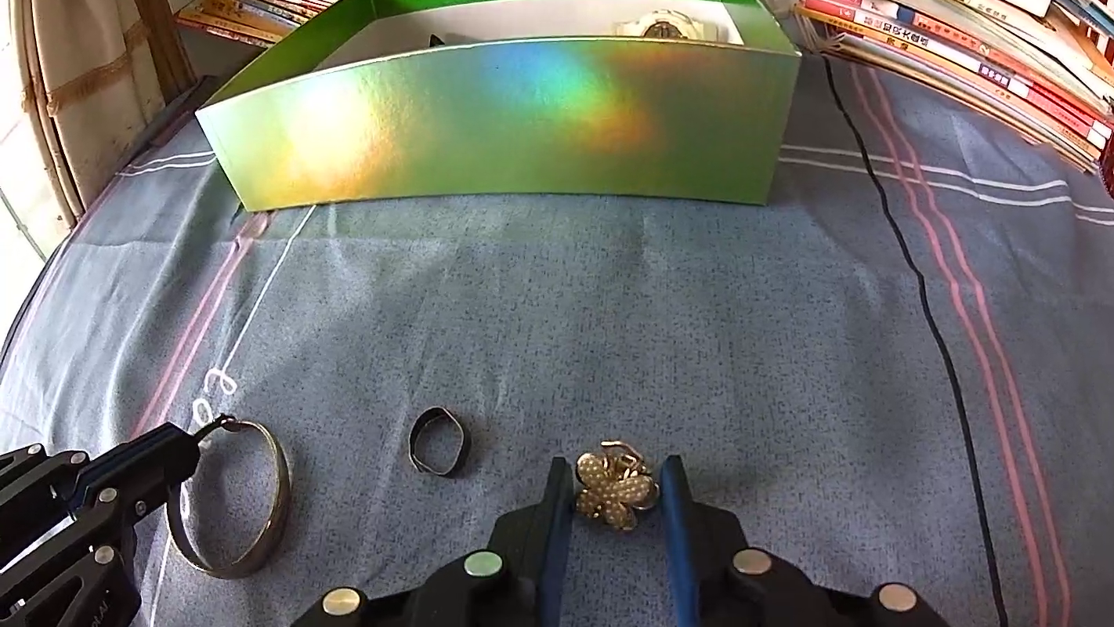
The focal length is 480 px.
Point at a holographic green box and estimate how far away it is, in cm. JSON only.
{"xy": [510, 130], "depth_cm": 17.0}
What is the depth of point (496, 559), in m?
0.074
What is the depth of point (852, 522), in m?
0.122
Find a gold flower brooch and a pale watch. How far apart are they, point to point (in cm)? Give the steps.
Gold flower brooch: pixel (616, 494), depth ~ 11.8 cm
Pale watch: pixel (667, 28), depth ~ 24.3 cm
Difference in the image plane ~ 23.1 cm
Depth difference = 24.3 - 11.8 = 12.5 cm
Straight-line distance = sqrt(difference in the image plane**2 + depth difference**2) = sqrt(23.1**2 + 12.5**2) = 26.3 cm
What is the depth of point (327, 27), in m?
0.226
